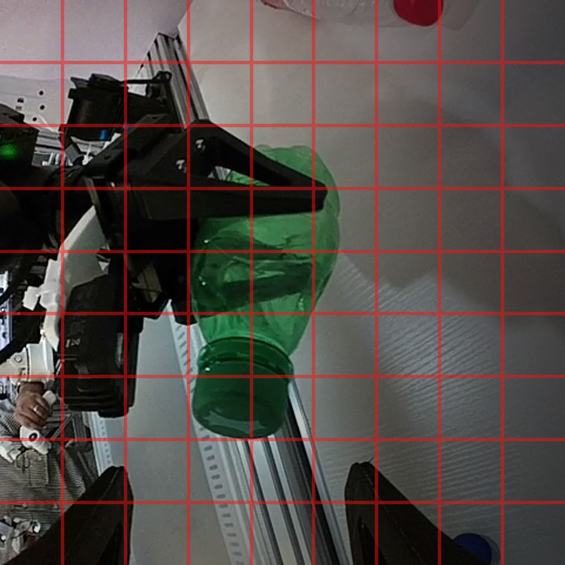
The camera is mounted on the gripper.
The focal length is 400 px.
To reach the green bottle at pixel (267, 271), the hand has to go right.
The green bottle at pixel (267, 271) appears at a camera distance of 15 cm.
